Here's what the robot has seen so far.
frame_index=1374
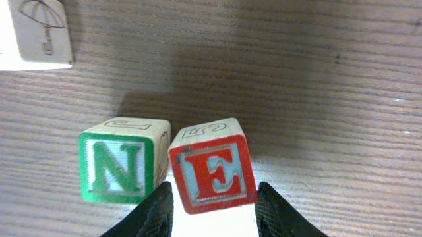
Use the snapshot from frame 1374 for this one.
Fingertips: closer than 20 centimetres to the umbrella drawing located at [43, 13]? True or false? true
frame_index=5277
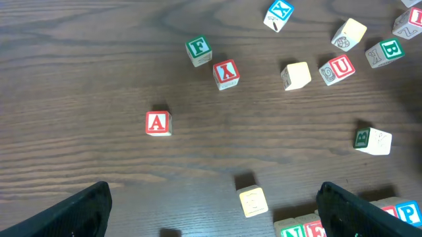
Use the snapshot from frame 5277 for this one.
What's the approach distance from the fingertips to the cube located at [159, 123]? about 18.6 centimetres
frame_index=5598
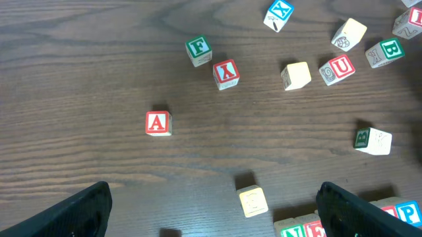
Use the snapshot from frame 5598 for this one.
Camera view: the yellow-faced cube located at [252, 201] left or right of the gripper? right
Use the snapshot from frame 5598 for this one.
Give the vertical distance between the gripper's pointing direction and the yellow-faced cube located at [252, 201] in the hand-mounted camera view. down by 14.1 centimetres
